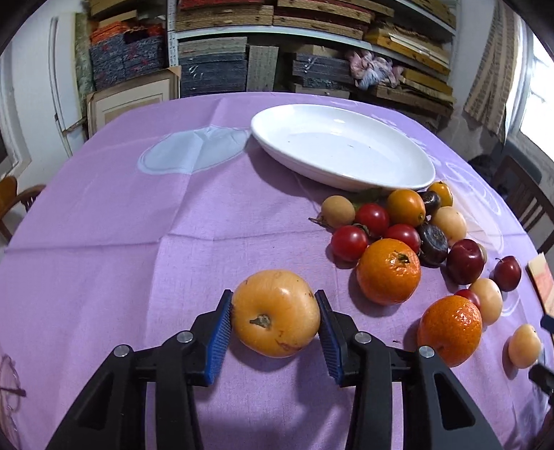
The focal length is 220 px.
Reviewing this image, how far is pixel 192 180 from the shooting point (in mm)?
226

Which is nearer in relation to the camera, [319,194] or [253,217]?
[253,217]

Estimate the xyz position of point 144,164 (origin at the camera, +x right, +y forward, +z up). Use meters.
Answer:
(-0.179, 0.255, 0.086)

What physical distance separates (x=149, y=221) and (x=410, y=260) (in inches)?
8.31

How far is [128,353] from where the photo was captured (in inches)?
2.24

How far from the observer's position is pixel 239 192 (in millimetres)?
213

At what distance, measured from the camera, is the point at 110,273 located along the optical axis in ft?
0.448

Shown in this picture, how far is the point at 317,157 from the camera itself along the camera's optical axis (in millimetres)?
266

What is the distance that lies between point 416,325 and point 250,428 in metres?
0.129

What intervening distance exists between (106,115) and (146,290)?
141.7cm

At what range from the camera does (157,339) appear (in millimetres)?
108

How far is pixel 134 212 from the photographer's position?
7.39 inches

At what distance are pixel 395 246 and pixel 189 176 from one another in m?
0.214

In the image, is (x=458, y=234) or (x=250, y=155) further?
(x=250, y=155)

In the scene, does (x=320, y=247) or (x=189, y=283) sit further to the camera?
(x=320, y=247)

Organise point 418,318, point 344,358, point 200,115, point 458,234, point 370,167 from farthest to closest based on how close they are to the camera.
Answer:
point 200,115
point 370,167
point 458,234
point 418,318
point 344,358

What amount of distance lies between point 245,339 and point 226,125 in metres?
0.349

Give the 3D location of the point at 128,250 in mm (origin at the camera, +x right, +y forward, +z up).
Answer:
(-124, 155, -19)

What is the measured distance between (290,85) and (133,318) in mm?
1462

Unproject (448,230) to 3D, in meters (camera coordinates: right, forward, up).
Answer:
(0.173, 0.175, -0.002)

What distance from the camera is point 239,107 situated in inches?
17.30

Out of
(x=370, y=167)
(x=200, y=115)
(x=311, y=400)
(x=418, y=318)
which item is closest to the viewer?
(x=311, y=400)

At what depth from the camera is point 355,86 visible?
44.64 inches
